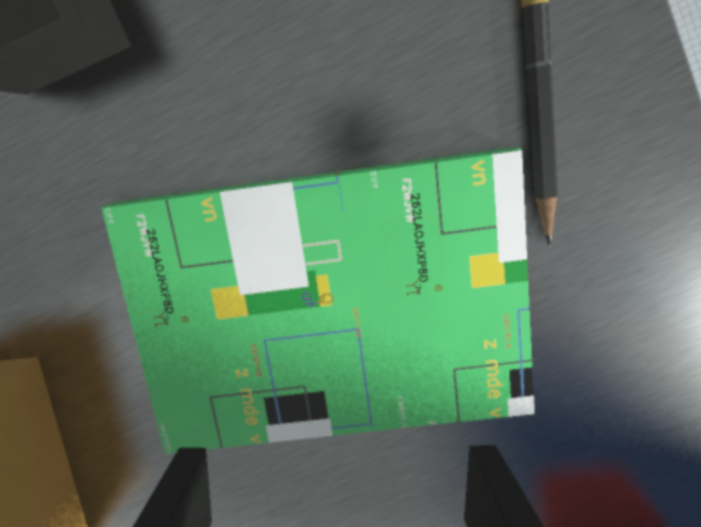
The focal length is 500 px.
What depth does the camera see point 369,464 at?
a. 136 millimetres b. 271 millimetres c. 68 millimetres
b.
State how much farther from the camera point 410,470 is than the book at 331,300.
a. 79 millimetres b. 38 millimetres c. 18 millimetres d. 166 millimetres
b.
I want to know how far the pencil at 540,95 is from the camera.
a. 102 millimetres b. 49 millimetres c. 215 millimetres
c.
